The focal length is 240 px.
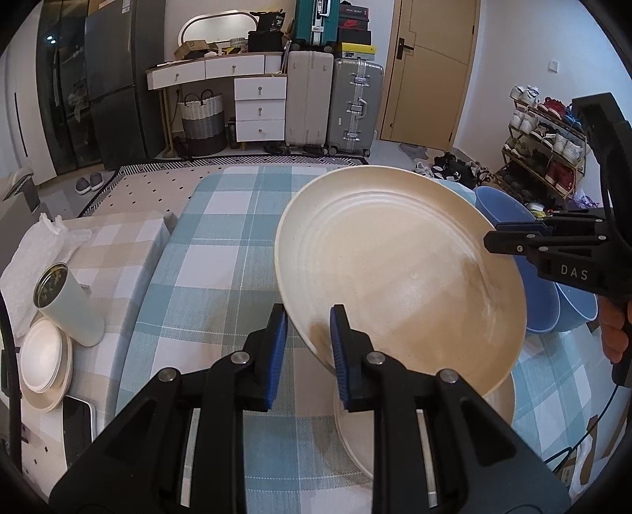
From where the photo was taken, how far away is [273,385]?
0.073 metres

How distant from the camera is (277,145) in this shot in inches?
80.53

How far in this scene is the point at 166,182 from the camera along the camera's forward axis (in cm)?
164.3

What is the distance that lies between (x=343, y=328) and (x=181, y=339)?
10.14 inches

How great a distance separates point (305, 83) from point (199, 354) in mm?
1978

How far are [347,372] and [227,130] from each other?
239.4cm

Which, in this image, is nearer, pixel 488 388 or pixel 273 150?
pixel 488 388

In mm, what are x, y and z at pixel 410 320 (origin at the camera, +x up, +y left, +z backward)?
(-55, -77, -167)

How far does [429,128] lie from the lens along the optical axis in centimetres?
248.3

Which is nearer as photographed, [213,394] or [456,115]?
[213,394]

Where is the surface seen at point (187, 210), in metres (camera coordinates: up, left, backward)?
(0.077, 0.254, -0.459)

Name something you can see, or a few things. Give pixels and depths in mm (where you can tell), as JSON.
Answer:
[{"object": "large cream plate", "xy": [399, 273], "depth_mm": 188}, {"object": "pale cylindrical canister", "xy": [67, 305]}, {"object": "blue-and-white checked tablecloth", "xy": [221, 253], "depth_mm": 381}]

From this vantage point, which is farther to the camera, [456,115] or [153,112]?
[456,115]

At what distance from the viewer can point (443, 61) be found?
1824 millimetres

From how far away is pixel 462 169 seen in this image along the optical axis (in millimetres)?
1925

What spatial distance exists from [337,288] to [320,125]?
6.667 feet

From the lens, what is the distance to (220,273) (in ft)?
1.148

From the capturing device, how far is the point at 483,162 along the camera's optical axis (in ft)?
7.093
